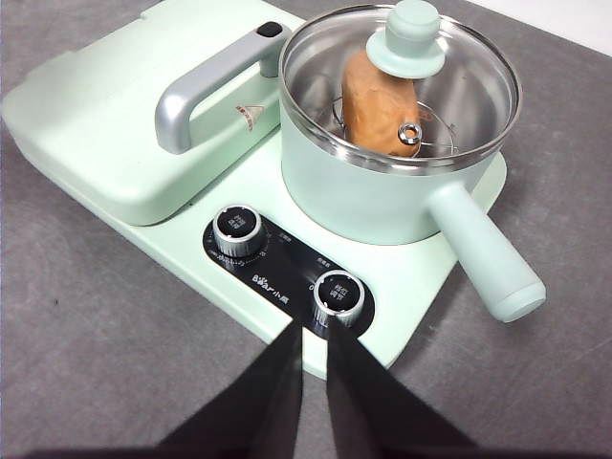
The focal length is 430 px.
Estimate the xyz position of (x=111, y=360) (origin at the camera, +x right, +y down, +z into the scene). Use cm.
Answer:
(-14.5, 9.6, 31.2)

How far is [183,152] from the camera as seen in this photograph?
310 mm

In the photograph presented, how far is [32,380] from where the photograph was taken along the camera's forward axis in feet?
0.985

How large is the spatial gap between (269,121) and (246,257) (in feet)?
0.413

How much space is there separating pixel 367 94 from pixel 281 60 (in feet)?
0.200

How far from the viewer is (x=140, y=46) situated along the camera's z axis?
1.252 ft

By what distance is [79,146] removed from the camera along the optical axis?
1.018ft

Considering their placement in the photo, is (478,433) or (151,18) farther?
(151,18)

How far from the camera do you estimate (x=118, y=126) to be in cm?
32.1

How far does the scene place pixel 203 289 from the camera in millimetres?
294

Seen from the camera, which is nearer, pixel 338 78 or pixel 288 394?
pixel 288 394

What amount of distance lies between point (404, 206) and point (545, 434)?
19.0 cm

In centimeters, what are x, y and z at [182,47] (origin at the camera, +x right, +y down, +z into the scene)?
(-11.6, -16.0, 38.4)

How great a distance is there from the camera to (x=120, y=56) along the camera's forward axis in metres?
0.370

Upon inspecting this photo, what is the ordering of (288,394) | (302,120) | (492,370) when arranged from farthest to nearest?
(492,370), (302,120), (288,394)

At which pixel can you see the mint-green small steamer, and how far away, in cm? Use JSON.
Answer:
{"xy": [363, 201], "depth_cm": 27.7}

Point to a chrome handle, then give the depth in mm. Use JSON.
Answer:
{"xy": [206, 80], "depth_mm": 302}

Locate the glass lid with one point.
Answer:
[473,86]

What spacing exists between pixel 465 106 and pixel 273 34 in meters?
0.155

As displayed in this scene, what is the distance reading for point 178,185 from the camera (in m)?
0.307

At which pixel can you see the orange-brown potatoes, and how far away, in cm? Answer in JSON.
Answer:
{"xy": [378, 100], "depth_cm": 28.7}
